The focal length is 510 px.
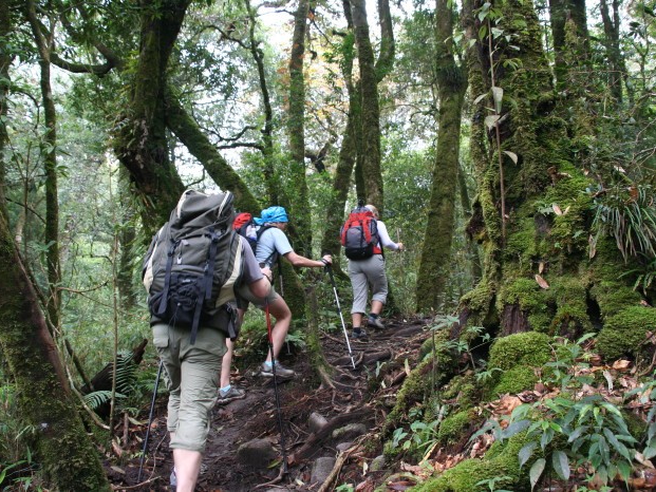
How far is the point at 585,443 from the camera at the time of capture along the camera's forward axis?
7.75 feet

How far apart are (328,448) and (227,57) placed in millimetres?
11818

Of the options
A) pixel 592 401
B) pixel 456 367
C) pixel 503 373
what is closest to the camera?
pixel 592 401

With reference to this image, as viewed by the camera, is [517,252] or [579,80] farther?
[579,80]

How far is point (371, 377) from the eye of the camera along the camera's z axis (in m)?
5.22

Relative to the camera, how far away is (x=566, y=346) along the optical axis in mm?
3210

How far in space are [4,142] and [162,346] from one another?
4.17m

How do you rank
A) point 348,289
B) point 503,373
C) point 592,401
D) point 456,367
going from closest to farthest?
1. point 592,401
2. point 503,373
3. point 456,367
4. point 348,289

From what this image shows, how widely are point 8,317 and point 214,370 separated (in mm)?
1408

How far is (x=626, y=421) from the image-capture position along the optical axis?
2.40m

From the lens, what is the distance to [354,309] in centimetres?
827

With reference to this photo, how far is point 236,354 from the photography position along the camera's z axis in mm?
7680

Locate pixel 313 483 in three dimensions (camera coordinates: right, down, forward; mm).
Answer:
(-121, 1944, 4153)

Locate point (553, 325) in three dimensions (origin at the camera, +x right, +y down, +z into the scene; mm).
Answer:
(1580, 560, 3554)

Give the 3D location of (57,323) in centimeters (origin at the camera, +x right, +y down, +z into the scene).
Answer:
(-278, 80, 522)

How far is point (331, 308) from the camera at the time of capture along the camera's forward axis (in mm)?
10468

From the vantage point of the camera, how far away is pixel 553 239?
12.8ft

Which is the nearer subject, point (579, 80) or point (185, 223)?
point (185, 223)

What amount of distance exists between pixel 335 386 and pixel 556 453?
384 centimetres

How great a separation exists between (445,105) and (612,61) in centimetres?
331

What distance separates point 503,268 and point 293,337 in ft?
12.5

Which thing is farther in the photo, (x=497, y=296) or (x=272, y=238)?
(x=272, y=238)

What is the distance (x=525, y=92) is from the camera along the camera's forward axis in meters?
4.46
